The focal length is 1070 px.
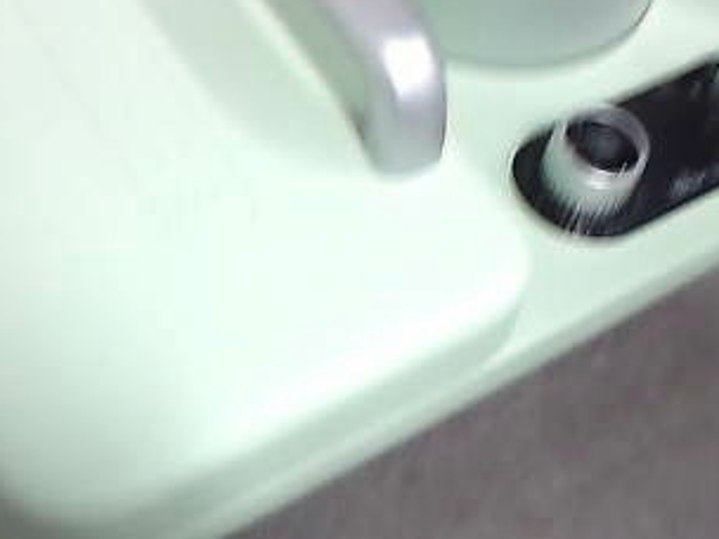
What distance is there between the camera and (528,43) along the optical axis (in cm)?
38.8

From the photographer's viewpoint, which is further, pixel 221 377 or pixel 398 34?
pixel 398 34

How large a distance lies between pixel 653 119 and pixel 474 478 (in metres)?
0.146

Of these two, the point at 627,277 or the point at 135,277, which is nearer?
the point at 135,277

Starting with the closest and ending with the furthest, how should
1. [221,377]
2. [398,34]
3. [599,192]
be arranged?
[221,377] → [398,34] → [599,192]

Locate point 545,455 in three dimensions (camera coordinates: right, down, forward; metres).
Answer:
(0.066, 0.066, 0.375)

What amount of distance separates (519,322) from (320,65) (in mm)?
99

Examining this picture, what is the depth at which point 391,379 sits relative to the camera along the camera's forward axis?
28.8 cm

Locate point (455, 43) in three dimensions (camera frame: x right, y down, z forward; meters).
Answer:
(0.034, -0.080, 0.388)

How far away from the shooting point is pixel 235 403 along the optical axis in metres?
0.271

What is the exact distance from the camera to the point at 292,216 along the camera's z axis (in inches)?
11.95

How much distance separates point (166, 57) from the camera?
0.330 m

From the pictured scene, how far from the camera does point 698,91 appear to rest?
0.400 meters

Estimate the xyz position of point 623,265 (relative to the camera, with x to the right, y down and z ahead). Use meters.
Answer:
(0.088, -0.001, 0.354)

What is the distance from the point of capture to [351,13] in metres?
0.300

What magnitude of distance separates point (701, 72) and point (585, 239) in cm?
9.9

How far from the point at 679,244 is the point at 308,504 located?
0.154 metres

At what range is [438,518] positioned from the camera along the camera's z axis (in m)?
0.355

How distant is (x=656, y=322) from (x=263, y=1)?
19.3 centimetres

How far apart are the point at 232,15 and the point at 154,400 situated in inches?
5.28

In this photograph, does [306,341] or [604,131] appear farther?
[604,131]

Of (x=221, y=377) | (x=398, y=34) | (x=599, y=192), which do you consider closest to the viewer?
(x=221, y=377)

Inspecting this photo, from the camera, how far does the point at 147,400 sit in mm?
269
